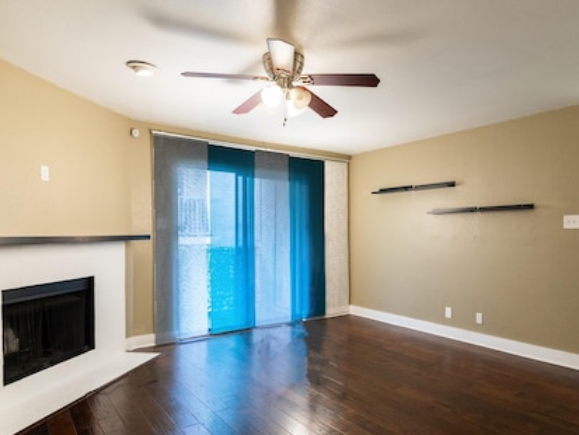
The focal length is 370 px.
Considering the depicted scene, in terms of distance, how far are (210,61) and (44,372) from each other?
2.75 meters

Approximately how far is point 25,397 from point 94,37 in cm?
261

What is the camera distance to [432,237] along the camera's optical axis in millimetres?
4562

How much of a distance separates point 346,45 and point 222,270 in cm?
306

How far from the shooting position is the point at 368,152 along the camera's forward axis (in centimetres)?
563

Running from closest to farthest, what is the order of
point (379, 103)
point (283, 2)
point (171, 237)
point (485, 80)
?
1. point (283, 2)
2. point (485, 80)
3. point (379, 103)
4. point (171, 237)

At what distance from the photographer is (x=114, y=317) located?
386 cm

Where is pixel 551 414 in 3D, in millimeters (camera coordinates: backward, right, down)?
(-2309, 1857, 1394)

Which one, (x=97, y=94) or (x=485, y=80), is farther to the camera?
(x=97, y=94)

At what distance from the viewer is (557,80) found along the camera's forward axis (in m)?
2.79

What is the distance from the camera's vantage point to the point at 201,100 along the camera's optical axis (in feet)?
11.8

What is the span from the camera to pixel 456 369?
3229 mm

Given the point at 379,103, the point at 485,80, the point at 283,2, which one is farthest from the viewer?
the point at 379,103

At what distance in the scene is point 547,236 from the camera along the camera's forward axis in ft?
11.2

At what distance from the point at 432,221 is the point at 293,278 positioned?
207 centimetres

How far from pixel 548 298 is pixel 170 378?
3674 millimetres

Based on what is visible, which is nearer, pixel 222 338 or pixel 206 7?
pixel 206 7

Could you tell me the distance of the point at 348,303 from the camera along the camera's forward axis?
5819mm

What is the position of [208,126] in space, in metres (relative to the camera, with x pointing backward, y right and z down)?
(-4.51, -0.89, -1.01)

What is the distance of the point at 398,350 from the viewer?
387 centimetres

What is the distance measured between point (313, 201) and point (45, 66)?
11.1 ft

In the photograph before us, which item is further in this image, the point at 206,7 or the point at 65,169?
the point at 65,169

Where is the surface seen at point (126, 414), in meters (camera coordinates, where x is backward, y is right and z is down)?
(-2.66, -1.13, 1.40)
